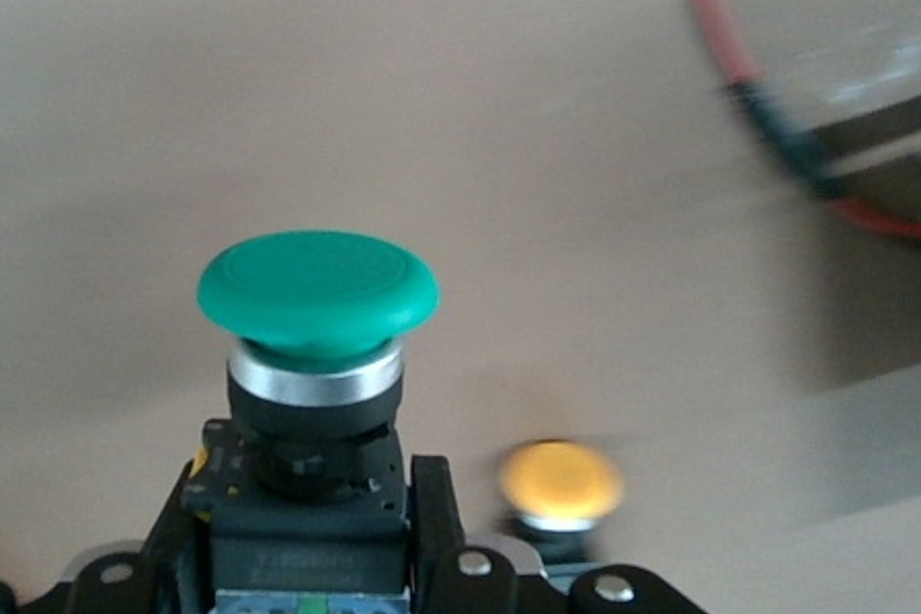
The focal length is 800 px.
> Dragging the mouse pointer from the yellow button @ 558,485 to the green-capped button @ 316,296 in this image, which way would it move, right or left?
Left.
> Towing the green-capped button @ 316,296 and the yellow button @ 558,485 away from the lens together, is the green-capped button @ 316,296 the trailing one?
Yes.
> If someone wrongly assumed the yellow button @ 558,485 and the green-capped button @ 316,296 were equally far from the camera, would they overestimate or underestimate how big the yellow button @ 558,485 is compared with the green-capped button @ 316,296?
Underestimate.
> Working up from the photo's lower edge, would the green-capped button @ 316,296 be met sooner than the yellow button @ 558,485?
No.
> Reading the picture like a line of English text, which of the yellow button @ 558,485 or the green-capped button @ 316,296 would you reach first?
The green-capped button.
